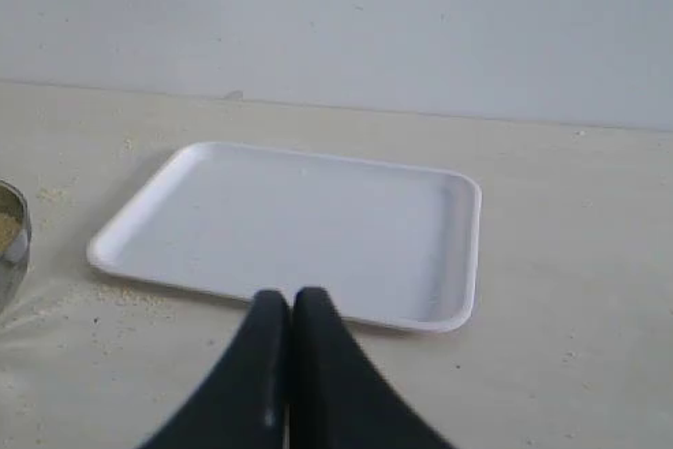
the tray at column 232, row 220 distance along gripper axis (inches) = 14.6
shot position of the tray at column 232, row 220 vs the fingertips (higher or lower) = higher
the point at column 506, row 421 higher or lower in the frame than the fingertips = lower
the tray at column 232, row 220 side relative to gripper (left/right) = left
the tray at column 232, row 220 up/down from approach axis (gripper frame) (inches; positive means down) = 6.1
